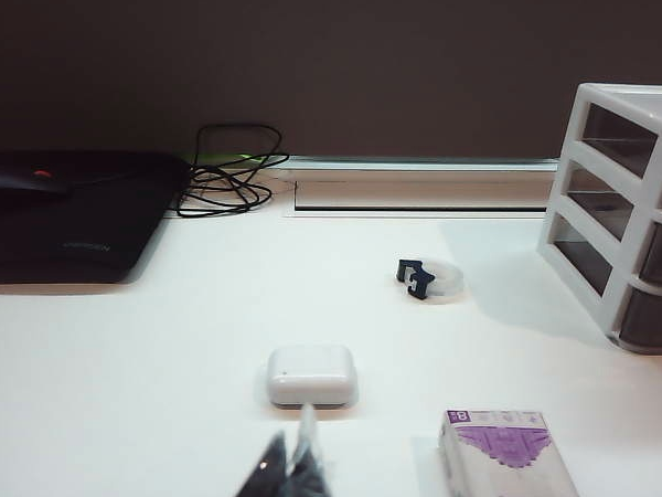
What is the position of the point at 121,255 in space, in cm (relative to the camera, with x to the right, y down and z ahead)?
(-18.0, 0.6, 43.7)

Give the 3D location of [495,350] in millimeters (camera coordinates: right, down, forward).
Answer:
(120, 74, 362)

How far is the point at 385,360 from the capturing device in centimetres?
35.0

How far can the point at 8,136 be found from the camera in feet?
2.176

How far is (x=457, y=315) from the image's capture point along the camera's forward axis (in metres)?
0.399

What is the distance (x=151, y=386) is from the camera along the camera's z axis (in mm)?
325

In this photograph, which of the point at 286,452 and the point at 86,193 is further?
the point at 86,193

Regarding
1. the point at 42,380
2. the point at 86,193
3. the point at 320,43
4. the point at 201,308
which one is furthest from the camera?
the point at 320,43

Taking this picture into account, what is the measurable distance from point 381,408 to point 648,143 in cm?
26.0

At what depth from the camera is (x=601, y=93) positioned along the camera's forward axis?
15.64 inches

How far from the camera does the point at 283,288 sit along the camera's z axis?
428 mm

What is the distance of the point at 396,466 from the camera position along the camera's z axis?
27.5 cm

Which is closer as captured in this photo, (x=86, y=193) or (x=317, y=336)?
(x=317, y=336)

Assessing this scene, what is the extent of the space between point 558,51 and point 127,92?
539mm

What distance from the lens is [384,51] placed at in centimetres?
61.8

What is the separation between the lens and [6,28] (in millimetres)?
601

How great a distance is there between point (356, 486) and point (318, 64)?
19.94 inches

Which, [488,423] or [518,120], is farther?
[518,120]

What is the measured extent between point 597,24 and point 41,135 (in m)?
0.711

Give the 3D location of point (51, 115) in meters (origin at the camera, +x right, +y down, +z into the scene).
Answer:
(-0.357, -0.170, 0.651)

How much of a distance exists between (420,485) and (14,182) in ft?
1.554

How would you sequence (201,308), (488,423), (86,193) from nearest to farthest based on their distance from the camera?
(488,423)
(201,308)
(86,193)

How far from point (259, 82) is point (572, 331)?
1.515ft
